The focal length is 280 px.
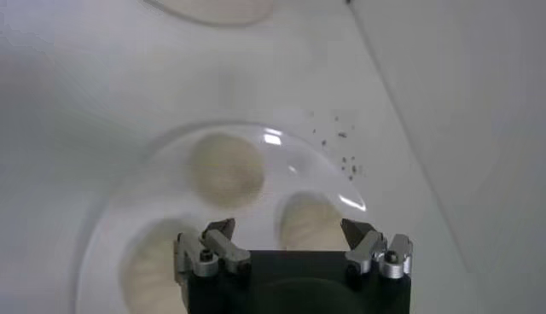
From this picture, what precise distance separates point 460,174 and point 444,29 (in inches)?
8.93

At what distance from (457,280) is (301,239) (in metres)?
0.247

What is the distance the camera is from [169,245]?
26.8 cm

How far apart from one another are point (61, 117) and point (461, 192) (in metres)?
0.529

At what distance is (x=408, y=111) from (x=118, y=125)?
420mm

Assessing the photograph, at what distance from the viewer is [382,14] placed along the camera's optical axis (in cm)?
51.8

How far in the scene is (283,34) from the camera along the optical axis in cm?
41.3

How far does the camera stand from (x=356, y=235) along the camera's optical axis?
0.193 metres

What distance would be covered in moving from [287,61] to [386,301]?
34.0 centimetres

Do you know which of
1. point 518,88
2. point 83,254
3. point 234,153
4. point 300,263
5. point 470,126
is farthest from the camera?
point 470,126

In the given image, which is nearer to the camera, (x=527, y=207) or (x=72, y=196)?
(x=72, y=196)

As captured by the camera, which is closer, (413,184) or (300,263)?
(300,263)

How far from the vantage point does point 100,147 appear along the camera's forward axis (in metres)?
0.278

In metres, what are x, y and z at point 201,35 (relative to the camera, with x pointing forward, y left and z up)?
(0.362, 0.097, 0.159)

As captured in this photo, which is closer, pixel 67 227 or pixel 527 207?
pixel 67 227

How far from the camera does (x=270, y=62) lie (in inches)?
15.26

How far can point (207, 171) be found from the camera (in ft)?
0.990

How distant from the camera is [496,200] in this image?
382 millimetres

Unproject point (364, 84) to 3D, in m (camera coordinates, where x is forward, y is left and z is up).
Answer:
(0.442, -0.140, 0.117)

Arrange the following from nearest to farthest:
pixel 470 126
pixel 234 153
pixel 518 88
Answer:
pixel 234 153 → pixel 518 88 → pixel 470 126

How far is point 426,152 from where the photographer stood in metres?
0.444

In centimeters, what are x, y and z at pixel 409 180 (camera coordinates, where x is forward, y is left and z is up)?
(41.3, -19.8, -3.3)

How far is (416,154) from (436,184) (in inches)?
2.14
